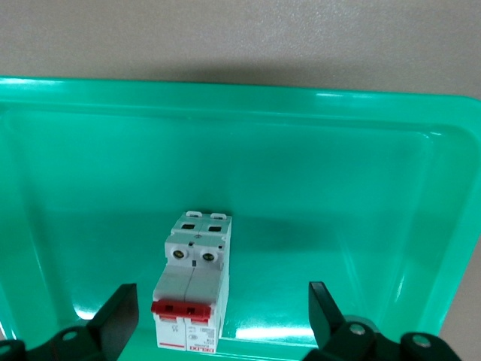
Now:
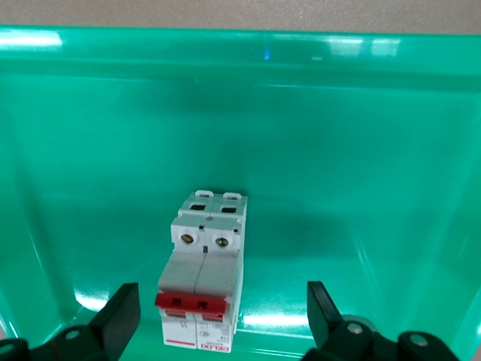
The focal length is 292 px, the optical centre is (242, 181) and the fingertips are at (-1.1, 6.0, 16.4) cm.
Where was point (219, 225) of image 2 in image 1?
[206, 242]
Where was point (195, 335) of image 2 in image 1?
[184, 338]
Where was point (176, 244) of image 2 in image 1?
[169, 258]
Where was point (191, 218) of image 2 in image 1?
[182, 236]
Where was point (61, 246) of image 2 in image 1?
[62, 260]
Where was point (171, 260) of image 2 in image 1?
[165, 273]
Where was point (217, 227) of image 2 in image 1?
[204, 244]
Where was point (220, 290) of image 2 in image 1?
[206, 297]
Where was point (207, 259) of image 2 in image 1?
[195, 272]
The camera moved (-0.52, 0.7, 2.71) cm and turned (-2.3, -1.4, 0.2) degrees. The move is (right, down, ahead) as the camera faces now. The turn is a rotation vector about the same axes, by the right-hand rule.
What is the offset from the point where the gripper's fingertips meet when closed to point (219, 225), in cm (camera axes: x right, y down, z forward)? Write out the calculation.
Same point in image 1: (206, 242)
Lens distortion: small
With the camera's turn undone = (206, 242) rotated by (2.3, 1.4, -0.2) degrees = (214, 230)
Parallax in x = 214 - 219 = -5 px, too small to triangulate
Depth by eye ~ 15.0 cm
Right of the camera = (x - centre x) * depth / focal length = (219 - 242) * 15.0 / 292 = -1.2 cm
Down from the camera = (y - centre y) * depth / focal length = (225 - 181) * 15.0 / 292 = 2.3 cm
From the fingertips = (right, down, depth) - fingertips = (-1.2, 2.3, 15.0) - (-1.1, 6.0, 16.4) = (-0.1, -3.7, -1.4) cm
Would the fingertips close on that exact spot? no
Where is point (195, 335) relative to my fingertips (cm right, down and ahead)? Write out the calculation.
Same point in image 1: (184, 338)
Lens distortion: small
With the camera's turn undone = (184, 338) rotated by (2.3, 1.4, -0.2) degrees = (193, 323)
Parallax in y = 323 - 335 = -12 px
Pixels from centre = 323 - 181 = 142 px
Depth = (focal length * move down - pixels from centre * move ahead) / parallax = (292 * 0.7 - 142 * 2.71) / (-12) = (204.4 - 384.82) / (-12) = -180.42 / (-12) = 15.0 cm
Right of the camera = (x - centre x) * depth / focal length = (195 - 242) * 15.0 / 292 = -2.4 cm
Down from the camera = (y - centre y) * depth / focal length = (335 - 181) * 15.0 / 292 = 7.9 cm
From the fingertips = (right, down, depth) - fingertips = (-2.4, 7.9, 15.0) - (-1.1, 6.0, 16.4) = (-1.3, 1.9, -1.4) cm
Would the fingertips close on that exact spot? no
